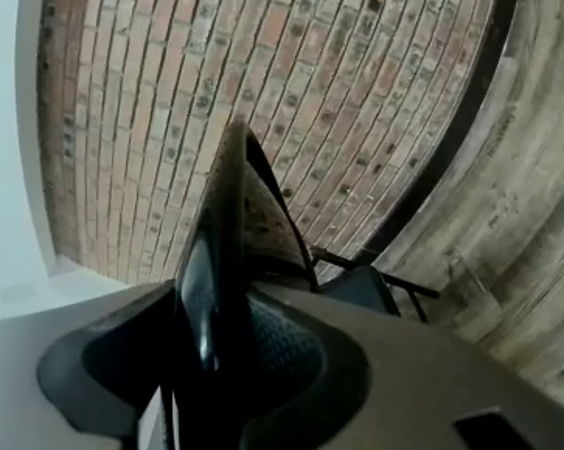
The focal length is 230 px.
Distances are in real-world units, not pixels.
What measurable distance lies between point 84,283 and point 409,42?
165.1cm

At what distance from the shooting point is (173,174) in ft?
2.247

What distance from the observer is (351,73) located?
0.555m

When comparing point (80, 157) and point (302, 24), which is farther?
point (80, 157)

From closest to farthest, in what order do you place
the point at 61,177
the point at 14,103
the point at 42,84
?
1. the point at 14,103
2. the point at 42,84
3. the point at 61,177

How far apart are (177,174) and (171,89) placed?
0.909 feet

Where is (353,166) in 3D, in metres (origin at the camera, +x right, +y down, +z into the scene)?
(0.226, -0.172, 0.736)

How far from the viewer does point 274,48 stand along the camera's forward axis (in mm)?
489

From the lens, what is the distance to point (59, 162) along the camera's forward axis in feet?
1.960

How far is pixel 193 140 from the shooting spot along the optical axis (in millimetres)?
619

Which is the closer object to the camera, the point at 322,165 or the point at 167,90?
the point at 167,90

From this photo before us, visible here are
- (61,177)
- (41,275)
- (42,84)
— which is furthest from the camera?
(41,275)

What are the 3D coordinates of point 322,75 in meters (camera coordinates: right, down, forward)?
(0.126, -0.377, 0.548)

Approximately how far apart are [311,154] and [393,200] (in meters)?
0.363

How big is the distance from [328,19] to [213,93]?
35.8 cm

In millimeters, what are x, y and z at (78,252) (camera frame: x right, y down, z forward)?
(-993, 196, 914)

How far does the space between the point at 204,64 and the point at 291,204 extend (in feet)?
1.676

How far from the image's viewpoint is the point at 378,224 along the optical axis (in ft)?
2.969

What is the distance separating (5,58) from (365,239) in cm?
135.3

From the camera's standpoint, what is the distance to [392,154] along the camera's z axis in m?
0.725

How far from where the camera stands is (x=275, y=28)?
0.458 meters

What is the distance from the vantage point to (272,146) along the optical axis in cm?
66.1

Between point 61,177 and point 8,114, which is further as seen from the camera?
point 61,177
